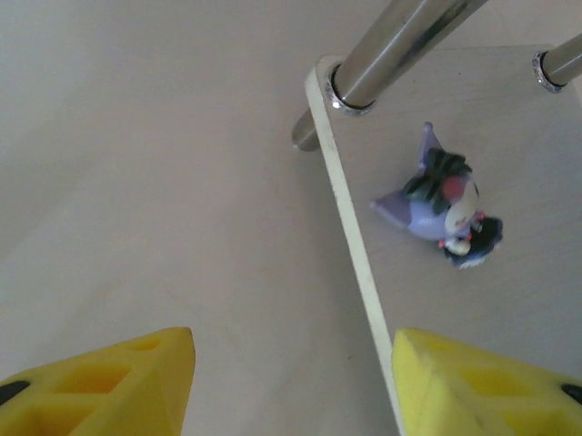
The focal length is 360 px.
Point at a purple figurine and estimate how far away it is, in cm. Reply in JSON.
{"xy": [435, 206], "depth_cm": 15.6}
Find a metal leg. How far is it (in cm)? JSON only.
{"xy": [411, 26], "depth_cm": 14.0}
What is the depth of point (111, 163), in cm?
20.7
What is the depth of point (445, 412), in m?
0.065
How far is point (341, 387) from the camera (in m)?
0.226
